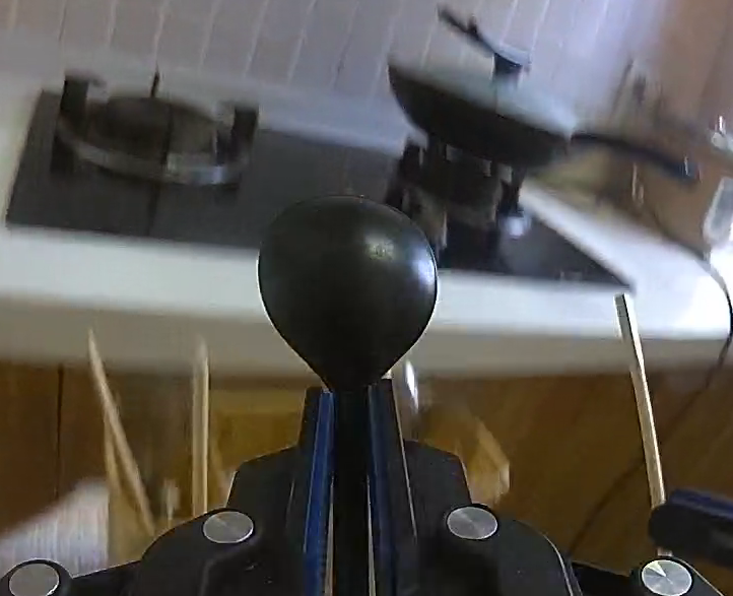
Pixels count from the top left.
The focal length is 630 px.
Input: How far does the black spoon @ (x=348, y=289) lie from the point of view of this shot?
Output: 0.129 m.
Input: Estimate the real-world distance between the spot at (x=431, y=174) and the spot at (x=203, y=549).
Output: 0.773 m.
Input: What's the distance to the spot at (x=203, y=549) from the camera position?
Output: 0.081 m.
Input: Does the spot at (x=583, y=105) sit beyond the 0.5 m mark from the camera? Return a boolean.
Output: True
Input: At what distance from the camera does the spot at (x=431, y=174) appear?
Output: 0.819 m.
Input: Length of the straight line joining the spot at (x=583, y=105) and the black spoon @ (x=348, y=289)?
Output: 1.251 m.
Input: What's the distance to the spot at (x=96, y=512) from the camera position?
Output: 0.360 m.
